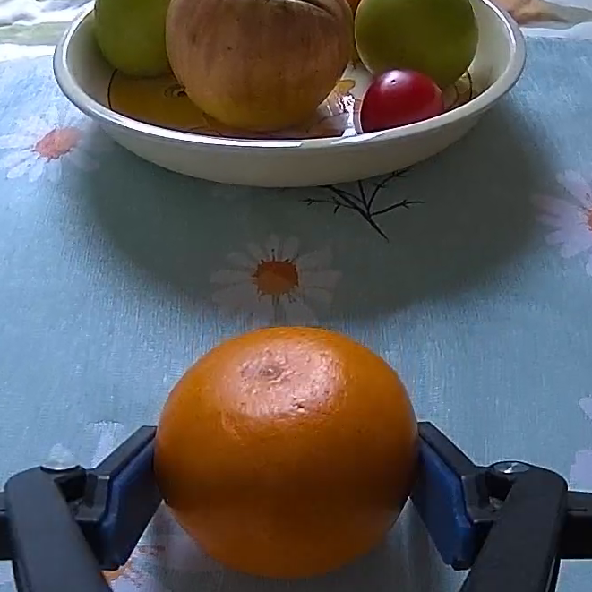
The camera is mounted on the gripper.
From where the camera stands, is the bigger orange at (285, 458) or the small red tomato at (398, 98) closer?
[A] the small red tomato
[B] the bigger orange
B

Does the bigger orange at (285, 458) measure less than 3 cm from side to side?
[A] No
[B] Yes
A

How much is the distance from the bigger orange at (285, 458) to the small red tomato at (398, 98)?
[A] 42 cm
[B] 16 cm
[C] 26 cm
B

